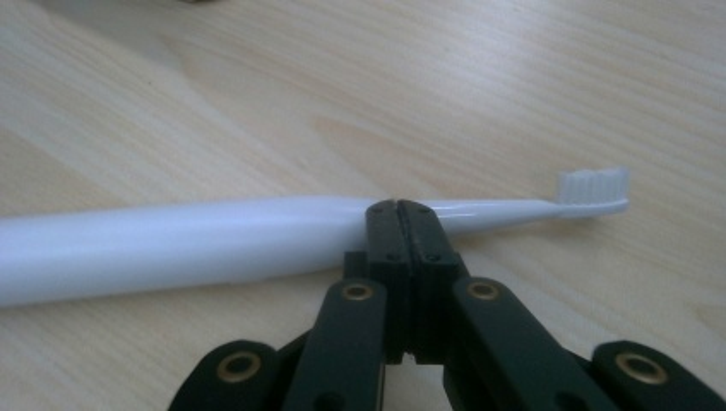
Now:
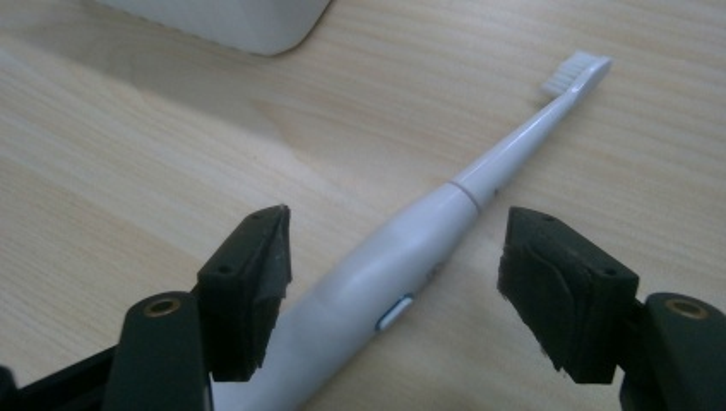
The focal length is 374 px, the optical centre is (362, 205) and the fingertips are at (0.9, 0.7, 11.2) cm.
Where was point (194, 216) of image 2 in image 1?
[72, 126]
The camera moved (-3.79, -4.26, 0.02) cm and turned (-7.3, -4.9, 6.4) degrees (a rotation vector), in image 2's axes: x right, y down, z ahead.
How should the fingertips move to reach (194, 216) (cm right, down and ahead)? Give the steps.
In image 1: (72, 126)
Lens distortion: small
With the camera's turn undone = (72, 126) rotated by (7.3, 4.9, -6.4) degrees = (104, 112)
Parallax in y = 112 - 216 = -104 px
Pixels from centre = 112 - 205 = -93 px
Depth = (focal length * move down - pixels from centre * move ahead) / parallax = (374 * (-4.26) - (-93) * 0.02) / (-104) = (-1593.24 - (-1.86)) / (-104) = -1591.38 / (-104) = 15.3 cm
Right of the camera = (x - centre x) * depth / focal length = (194 - 362) * 15.3 / 374 = -6.9 cm
Down from the camera = (y - centre y) * depth / focal length = (216 - 205) * 15.3 / 374 = 0.5 cm
Offset = (right, down, depth) - fingertips = (-6.9, 0.5, 15.3) - (0.9, 0.7, 11.2) = (-7.8, -0.2, 4.1) cm
If I closed now, would that point be between the fingertips? no
